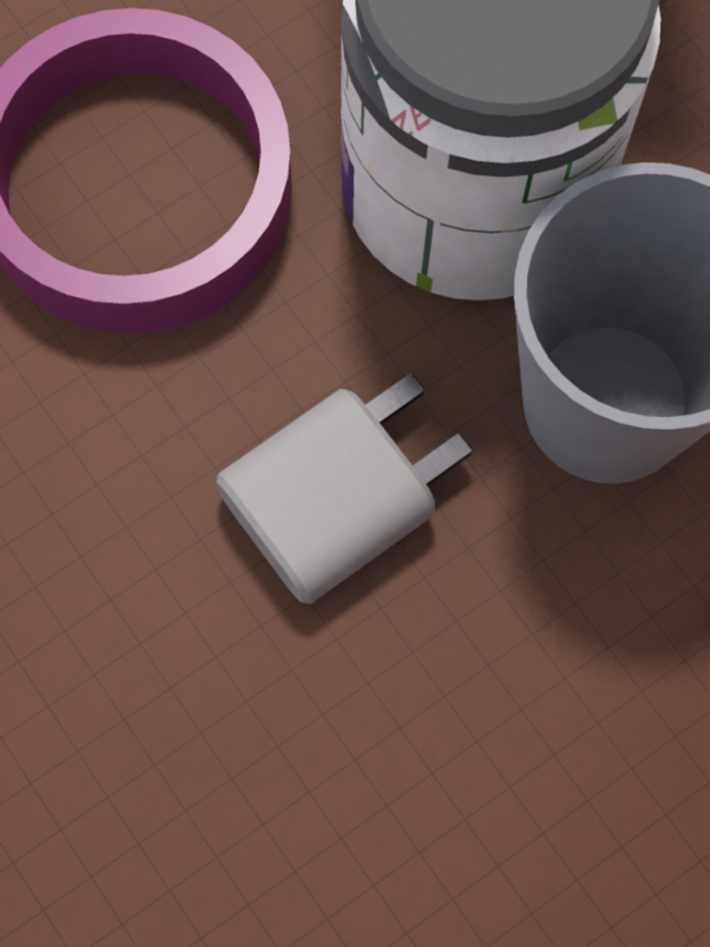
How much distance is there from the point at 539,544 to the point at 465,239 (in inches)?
3.50

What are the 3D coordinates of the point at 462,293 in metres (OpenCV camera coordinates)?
(0.031, -0.052, 0.517)

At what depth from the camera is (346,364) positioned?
0.522m

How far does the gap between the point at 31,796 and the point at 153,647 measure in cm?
5.1

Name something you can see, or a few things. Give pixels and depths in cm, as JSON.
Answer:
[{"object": "charger", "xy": [335, 488], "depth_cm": 48.8}]

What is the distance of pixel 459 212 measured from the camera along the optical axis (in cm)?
46.6

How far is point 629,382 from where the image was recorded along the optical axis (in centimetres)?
51.7

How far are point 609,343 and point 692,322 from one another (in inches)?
1.20

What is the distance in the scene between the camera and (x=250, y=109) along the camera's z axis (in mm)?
523

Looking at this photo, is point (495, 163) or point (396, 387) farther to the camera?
point (396, 387)

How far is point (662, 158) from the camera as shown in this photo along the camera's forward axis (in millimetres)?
541

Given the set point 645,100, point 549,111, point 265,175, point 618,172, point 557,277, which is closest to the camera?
point 549,111

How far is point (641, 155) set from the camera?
1.776 ft

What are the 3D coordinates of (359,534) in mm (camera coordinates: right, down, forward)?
(1, 17, 486)

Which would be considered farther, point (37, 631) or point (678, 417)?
point (37, 631)

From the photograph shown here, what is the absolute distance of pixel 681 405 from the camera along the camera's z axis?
20.27 inches

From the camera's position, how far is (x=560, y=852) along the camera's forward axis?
483mm
